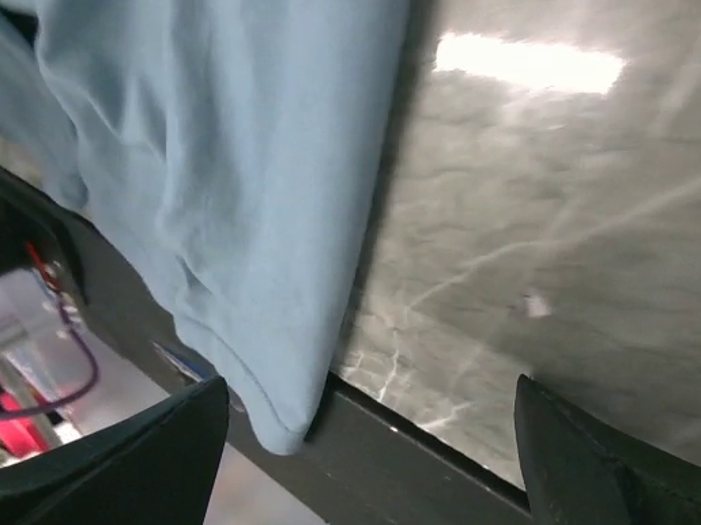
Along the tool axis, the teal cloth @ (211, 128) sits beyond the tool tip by 86 mm.
